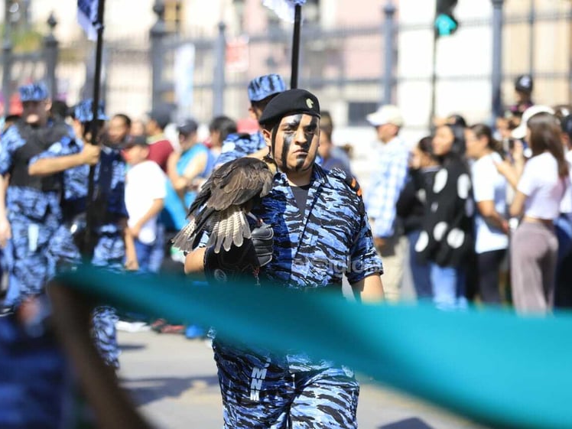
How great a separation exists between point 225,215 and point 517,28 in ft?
62.3

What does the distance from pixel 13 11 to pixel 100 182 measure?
118 ft

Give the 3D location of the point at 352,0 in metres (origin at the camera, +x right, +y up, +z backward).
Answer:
(1.59, 5.14, -55.12)

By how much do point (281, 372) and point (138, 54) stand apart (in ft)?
99.7

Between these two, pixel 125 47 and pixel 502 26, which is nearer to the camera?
pixel 502 26

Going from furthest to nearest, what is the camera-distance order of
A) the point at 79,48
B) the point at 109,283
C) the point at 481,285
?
the point at 79,48
the point at 481,285
the point at 109,283

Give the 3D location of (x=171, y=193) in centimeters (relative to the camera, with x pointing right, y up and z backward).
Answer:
(-103, 19, -2064)

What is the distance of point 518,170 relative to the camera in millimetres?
18717

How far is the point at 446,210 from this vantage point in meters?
17.5

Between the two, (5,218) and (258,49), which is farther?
(258,49)

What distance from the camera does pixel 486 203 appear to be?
17.9 meters

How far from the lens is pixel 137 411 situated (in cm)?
299

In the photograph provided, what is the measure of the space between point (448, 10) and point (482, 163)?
7287 millimetres

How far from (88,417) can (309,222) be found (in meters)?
4.85

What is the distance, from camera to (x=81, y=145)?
16.3 m

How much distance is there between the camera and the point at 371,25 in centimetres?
2964

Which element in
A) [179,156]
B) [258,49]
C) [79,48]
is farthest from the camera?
[79,48]

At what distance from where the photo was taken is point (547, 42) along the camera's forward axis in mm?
26591

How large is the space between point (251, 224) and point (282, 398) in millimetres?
643

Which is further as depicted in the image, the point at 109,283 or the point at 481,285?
the point at 481,285

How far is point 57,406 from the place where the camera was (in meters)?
3.16

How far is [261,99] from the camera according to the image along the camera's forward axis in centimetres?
1124

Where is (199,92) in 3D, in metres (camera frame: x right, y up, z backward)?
(-1.27, 1.79, -33.60)
